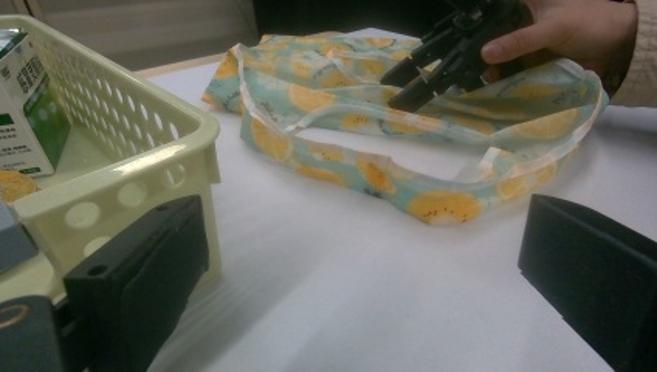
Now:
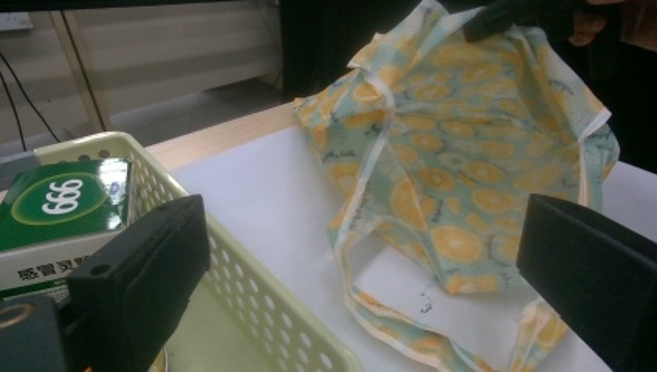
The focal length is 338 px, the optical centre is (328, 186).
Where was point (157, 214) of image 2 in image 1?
on the gripper
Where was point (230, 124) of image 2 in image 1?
[180, 64]
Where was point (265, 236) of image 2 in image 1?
hidden
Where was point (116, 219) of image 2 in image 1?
out of view
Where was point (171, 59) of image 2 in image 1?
[145, 48]
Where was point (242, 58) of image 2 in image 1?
[219, 46]
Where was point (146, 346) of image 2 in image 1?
on the gripper
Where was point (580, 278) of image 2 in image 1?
on the gripper
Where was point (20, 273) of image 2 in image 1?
out of view
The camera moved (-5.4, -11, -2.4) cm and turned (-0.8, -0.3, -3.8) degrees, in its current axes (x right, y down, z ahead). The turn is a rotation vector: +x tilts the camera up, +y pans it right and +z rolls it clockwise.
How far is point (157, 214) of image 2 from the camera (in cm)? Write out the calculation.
Match in image 1: it moves with the camera, so can't triangulate
Estimated depth ≈ 7.7 cm
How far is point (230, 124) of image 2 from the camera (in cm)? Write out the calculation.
Match in image 1: (180, 64)
Lens distortion: small
With the camera's turn undone = (180, 64) rotated by (0.8, 0.3, 3.8) degrees = (190, 49)
Shift in y = 49 - 124 = -75 px
Pixels from centre = 49 - 186 = -137 px
Depth = (focal length * move down - pixels from centre * move ahead) / shift = (338 * (-11) - (-137) * (-2.4)) / (-75) = (-3718 - 328.8) / (-75) = -4046.8 / (-75) = 54.0 cm
